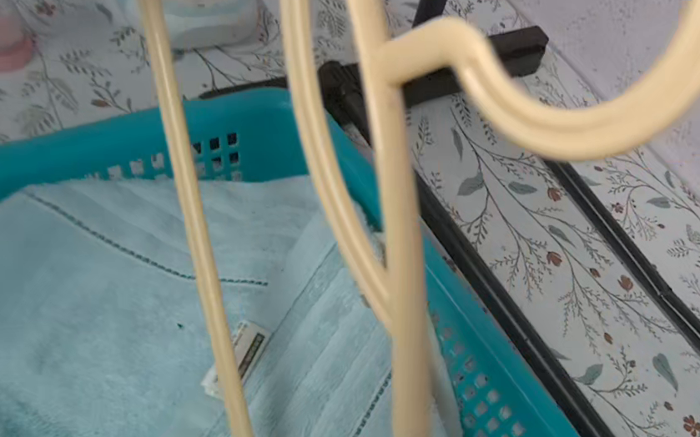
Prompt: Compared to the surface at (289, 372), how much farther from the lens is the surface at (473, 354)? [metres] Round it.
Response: ~0.04 m

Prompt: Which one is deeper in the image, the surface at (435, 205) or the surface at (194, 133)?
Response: The surface at (435, 205)

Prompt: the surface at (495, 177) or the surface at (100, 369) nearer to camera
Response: The surface at (100, 369)

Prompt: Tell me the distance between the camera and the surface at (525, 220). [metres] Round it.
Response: ~0.50 m

